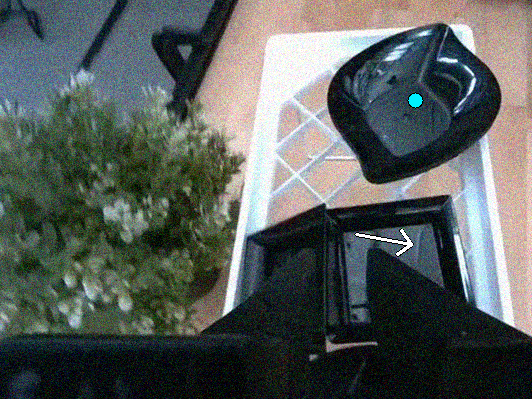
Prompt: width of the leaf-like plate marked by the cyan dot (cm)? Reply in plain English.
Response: roughly 7.8 cm

